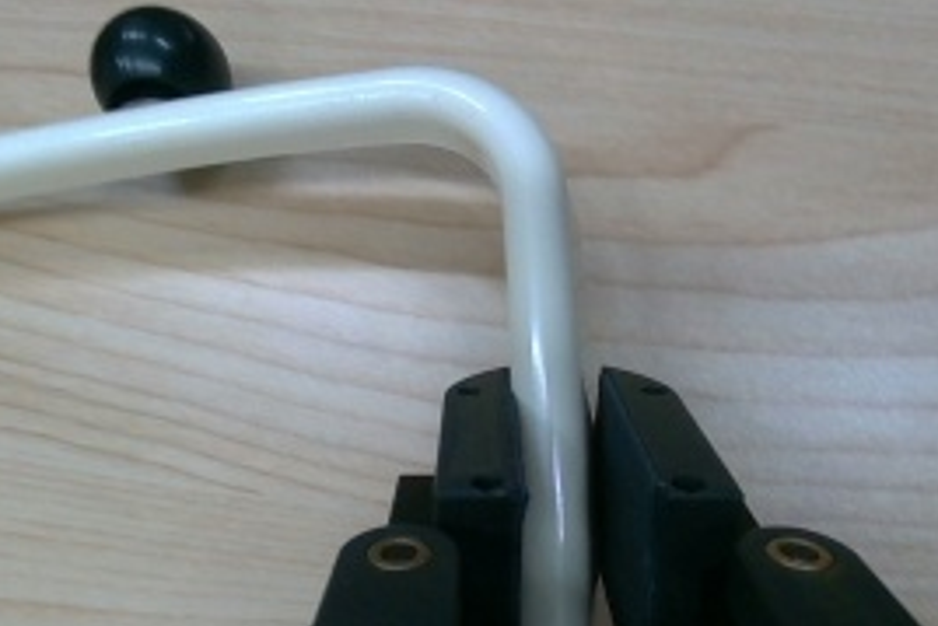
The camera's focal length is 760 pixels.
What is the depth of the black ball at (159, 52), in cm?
13.0
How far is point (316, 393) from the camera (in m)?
0.135
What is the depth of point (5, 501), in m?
0.136
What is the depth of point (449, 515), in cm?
7.6
